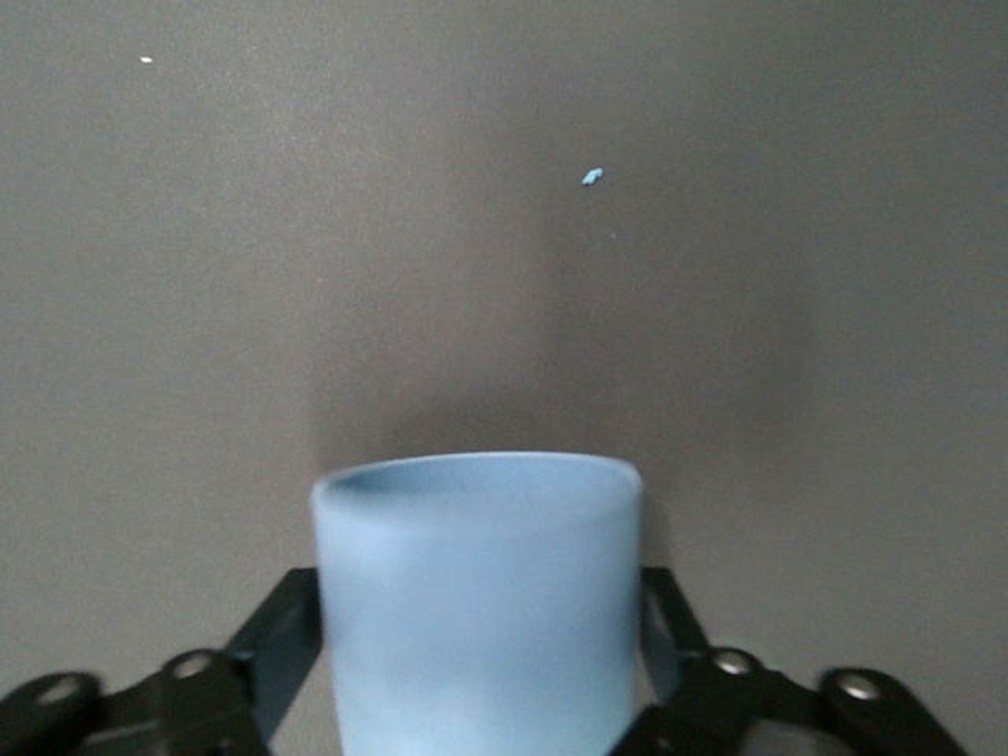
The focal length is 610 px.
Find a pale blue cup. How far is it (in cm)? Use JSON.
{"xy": [481, 574], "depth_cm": 11.3}
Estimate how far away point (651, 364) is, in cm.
19.5
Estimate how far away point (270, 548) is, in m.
0.187
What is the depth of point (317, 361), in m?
0.192
